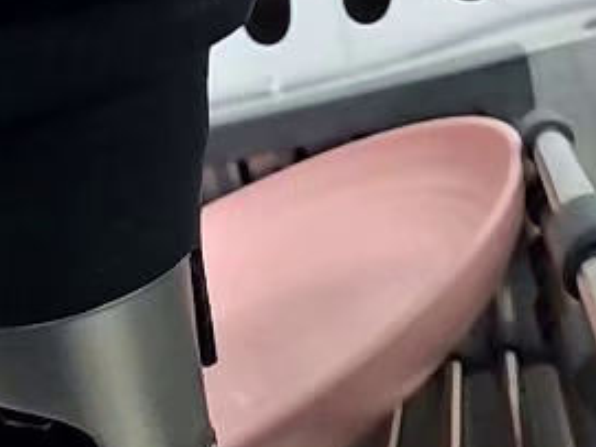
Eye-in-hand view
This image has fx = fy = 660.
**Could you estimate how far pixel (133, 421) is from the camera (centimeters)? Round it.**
7 centimeters.

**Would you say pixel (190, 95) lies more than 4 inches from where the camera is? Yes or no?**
No.

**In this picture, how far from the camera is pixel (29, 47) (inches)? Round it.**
2 inches.

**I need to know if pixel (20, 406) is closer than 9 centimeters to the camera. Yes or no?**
Yes.

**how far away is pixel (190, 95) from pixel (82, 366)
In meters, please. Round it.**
0.03 meters.

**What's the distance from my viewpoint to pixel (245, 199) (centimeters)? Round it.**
27 centimeters.

